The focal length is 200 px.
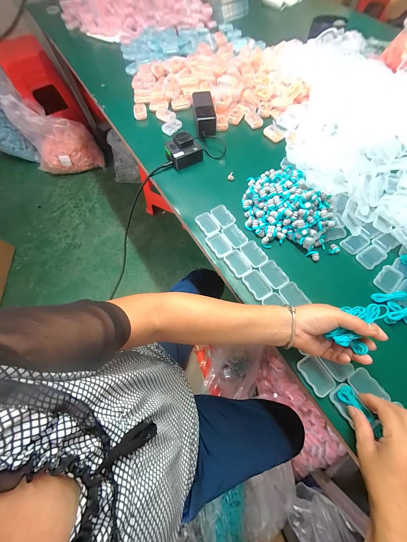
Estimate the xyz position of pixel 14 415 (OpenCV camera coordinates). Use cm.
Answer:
(-13.6, 10.5, 14.3)

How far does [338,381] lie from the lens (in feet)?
1.007

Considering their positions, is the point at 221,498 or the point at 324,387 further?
the point at 221,498

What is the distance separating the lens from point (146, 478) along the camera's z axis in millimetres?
227

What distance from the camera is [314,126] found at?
1.670ft

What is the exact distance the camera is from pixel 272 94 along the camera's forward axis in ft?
1.887

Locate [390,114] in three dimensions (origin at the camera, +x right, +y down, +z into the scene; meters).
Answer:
(0.474, -0.396, 0.500)

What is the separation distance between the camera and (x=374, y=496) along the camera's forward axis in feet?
0.699

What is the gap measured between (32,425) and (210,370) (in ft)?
1.457

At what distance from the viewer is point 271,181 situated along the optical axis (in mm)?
438

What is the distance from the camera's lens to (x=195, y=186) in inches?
19.04

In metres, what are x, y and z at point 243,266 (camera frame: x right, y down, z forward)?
(0.078, -0.009, 0.387)

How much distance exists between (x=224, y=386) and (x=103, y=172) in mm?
1738

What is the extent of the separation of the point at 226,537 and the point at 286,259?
3.192 feet

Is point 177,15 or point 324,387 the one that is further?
point 177,15

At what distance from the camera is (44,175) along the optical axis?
164.9cm

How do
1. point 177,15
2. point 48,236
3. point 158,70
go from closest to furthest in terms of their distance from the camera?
point 158,70 < point 177,15 < point 48,236

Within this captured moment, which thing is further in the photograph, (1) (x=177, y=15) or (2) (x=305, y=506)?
(1) (x=177, y=15)

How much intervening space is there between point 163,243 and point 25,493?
1187mm

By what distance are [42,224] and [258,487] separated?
1922 mm

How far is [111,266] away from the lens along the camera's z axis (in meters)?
1.268

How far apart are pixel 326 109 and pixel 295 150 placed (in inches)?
7.15

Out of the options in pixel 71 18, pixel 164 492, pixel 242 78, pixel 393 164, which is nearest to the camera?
pixel 164 492
